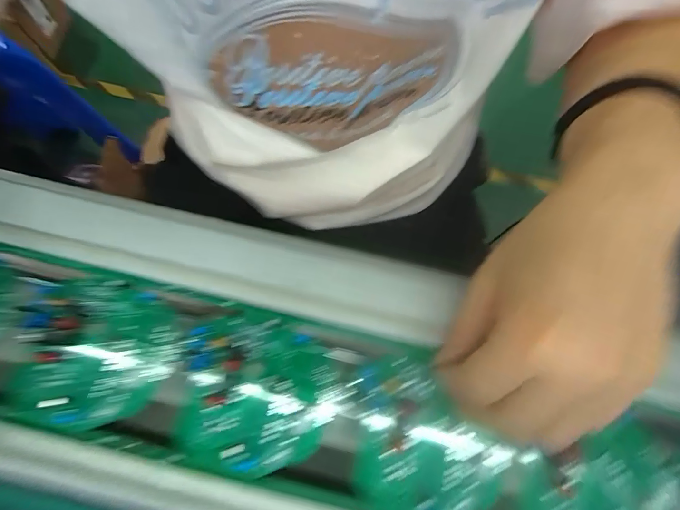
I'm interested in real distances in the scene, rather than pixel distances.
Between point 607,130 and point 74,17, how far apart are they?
1.538 metres

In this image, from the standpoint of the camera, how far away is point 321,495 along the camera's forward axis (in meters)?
0.184

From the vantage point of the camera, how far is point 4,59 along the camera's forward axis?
2.212ft

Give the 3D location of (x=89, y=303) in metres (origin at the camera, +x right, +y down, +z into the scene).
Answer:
(-0.159, 0.031, 0.209)

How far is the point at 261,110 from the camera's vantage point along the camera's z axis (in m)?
0.222

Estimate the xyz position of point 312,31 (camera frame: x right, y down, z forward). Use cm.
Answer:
(-1.5, -12.3, 18.2)

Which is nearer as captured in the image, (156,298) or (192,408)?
(192,408)

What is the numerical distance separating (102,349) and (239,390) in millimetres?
87

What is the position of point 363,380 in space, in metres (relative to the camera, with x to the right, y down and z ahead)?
(0.014, 0.077, 0.203)

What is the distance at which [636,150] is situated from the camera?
0.151 metres

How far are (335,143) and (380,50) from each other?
77 millimetres

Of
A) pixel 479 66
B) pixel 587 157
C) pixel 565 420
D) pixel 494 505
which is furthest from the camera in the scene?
pixel 479 66

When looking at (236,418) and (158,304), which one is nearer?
(236,418)

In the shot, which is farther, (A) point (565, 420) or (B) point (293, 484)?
(B) point (293, 484)

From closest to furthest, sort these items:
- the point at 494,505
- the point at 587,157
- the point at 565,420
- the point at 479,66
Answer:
the point at 565,420 < the point at 587,157 < the point at 494,505 < the point at 479,66

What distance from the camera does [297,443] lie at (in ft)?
0.621

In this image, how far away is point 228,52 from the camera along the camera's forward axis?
0.625 ft

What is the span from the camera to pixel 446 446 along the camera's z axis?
191 millimetres

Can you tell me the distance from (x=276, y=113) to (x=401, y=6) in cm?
9.9

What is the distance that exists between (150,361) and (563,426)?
0.217 metres

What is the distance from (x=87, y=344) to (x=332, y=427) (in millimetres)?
157

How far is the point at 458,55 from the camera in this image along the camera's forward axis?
0.695 feet

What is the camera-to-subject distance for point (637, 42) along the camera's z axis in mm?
213
